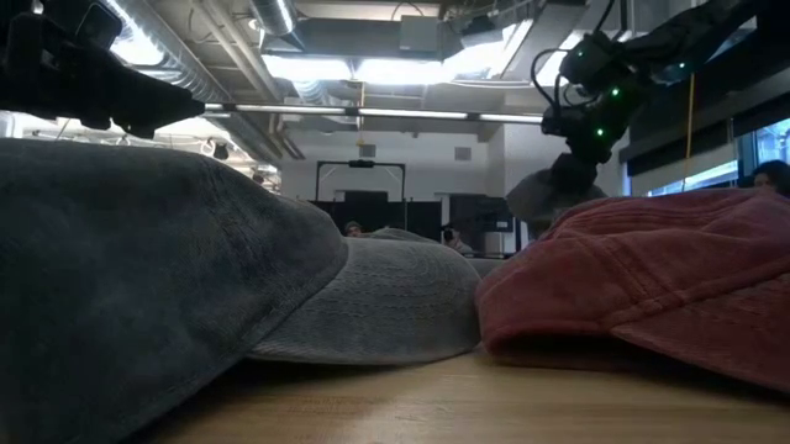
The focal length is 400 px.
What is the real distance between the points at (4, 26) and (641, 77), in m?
0.69
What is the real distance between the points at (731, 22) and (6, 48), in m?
0.70
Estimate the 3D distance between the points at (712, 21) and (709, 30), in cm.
1.3
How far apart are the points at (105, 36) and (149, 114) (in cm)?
7.9
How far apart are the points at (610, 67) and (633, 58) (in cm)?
2.8
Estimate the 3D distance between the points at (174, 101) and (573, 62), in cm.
52.8
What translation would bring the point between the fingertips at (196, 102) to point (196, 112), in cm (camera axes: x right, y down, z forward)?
-0.8, 0.5, 1.5
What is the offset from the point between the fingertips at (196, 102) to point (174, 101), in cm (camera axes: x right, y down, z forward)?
-0.8, 0.6, -2.4
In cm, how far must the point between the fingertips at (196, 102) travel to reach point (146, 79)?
4.5
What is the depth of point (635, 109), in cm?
54.2
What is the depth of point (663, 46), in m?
0.49
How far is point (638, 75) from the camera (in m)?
0.53
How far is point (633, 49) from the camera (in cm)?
51.7
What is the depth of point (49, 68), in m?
0.30
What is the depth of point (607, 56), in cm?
55.9
